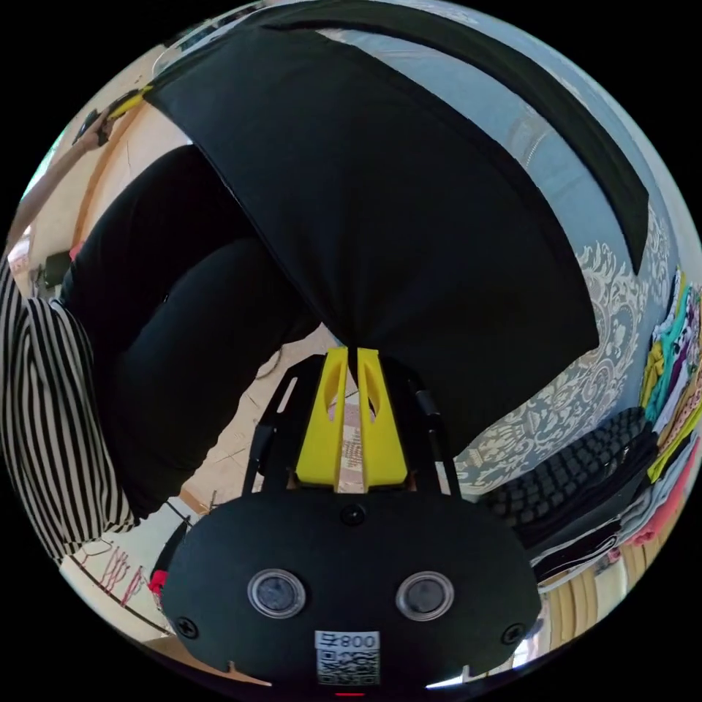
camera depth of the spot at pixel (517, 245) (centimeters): 12.6
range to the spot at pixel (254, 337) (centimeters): 18.2
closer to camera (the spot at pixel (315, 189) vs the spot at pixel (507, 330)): spot at pixel (315, 189)
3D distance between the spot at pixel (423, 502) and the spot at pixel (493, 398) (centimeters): 17.6
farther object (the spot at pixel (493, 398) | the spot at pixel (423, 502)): spot at pixel (493, 398)
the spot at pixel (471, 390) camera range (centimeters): 17.2
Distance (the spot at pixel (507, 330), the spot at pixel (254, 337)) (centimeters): 23.3
